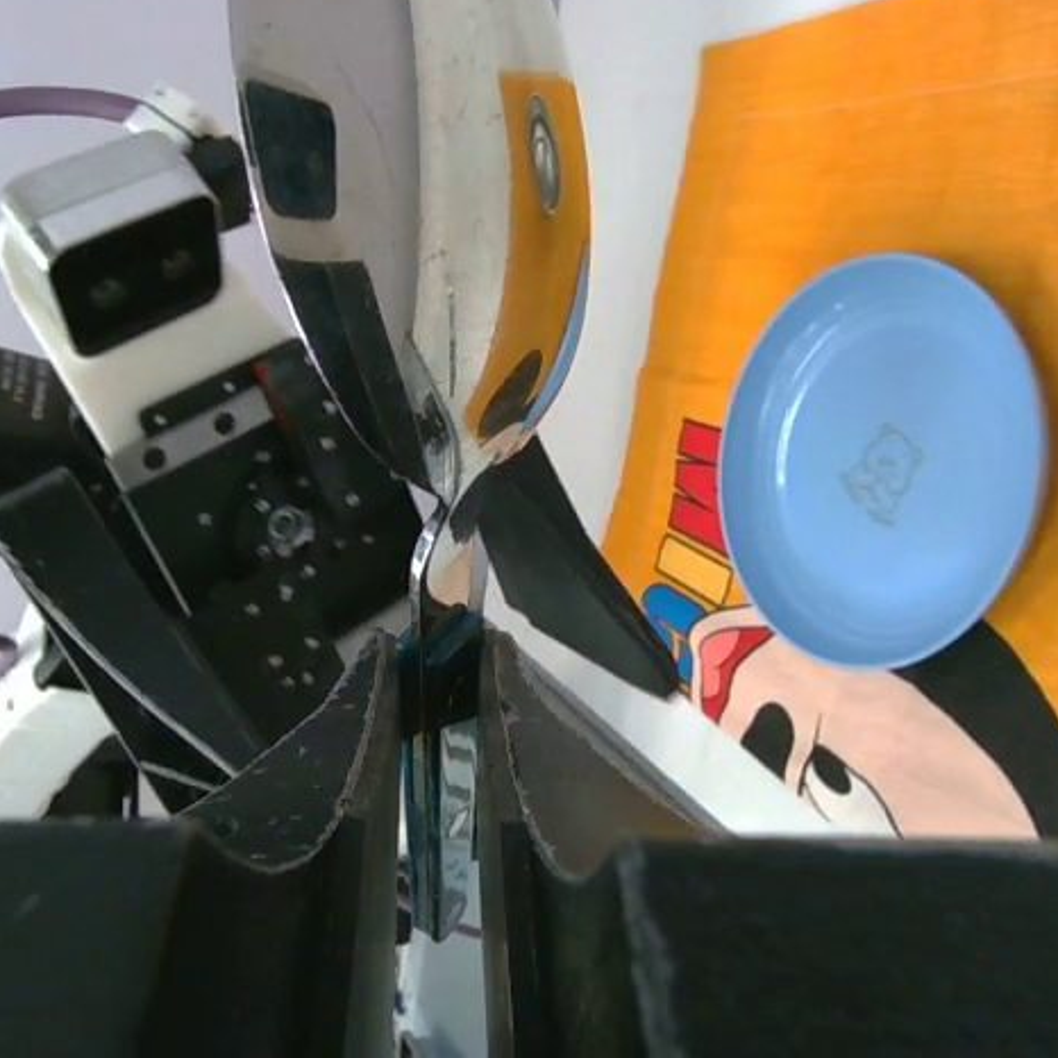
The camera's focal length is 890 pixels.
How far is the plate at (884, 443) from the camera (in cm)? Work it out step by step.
Actual span ≈ 19.3 cm
Edges: (884, 255), (884, 668)
Span in pixels = 668 - 255 = 413 px
Distance = focal length · actual span / span in pixels = 890 · 19.3 / 413 = 41.6 cm
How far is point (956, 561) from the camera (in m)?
0.40
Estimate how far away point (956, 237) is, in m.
0.41
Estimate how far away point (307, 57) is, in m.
0.10
